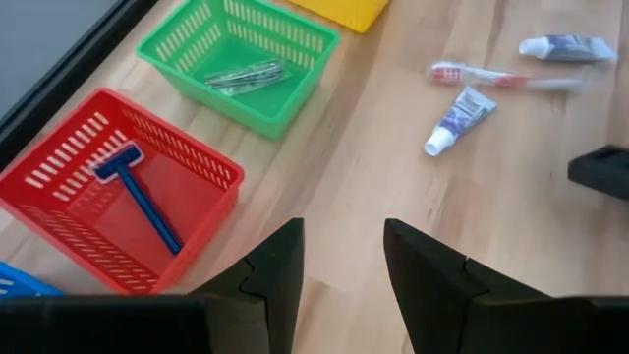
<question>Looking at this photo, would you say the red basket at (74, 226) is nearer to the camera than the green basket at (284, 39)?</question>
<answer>yes</answer>
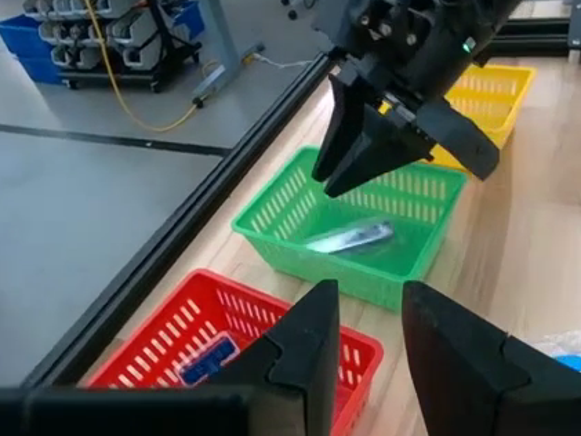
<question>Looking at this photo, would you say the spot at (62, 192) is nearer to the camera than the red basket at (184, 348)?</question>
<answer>no</answer>
